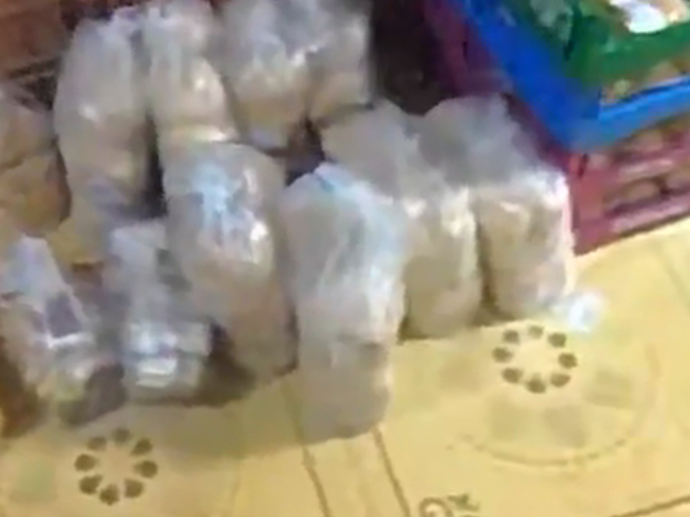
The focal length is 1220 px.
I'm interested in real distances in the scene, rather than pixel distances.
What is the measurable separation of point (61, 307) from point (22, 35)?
44.7 cm

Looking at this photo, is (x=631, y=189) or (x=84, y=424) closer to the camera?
(x=84, y=424)

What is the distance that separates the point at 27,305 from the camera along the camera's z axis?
1.589 metres

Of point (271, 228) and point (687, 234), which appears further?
point (687, 234)

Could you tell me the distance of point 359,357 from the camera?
1.537 meters

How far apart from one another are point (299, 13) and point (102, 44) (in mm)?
290

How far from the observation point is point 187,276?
1.578 meters

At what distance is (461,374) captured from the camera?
5.459 feet

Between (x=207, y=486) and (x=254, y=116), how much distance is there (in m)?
0.504

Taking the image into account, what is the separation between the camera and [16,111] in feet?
5.727

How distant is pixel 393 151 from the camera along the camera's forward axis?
159.8 cm

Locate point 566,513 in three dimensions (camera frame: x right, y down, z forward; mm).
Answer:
(269, 310, 1558)

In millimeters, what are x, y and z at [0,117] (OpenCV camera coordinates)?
(-504, -205, 1749)

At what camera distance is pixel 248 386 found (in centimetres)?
160.9

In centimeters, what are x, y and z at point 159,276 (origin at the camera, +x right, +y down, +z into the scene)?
(-24.5, 2.4, 160.6)

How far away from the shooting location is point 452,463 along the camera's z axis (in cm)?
159.0

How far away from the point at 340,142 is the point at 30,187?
47.3cm

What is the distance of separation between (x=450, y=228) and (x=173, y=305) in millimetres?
376

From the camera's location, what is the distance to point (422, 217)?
1613 millimetres

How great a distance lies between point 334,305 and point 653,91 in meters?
0.515
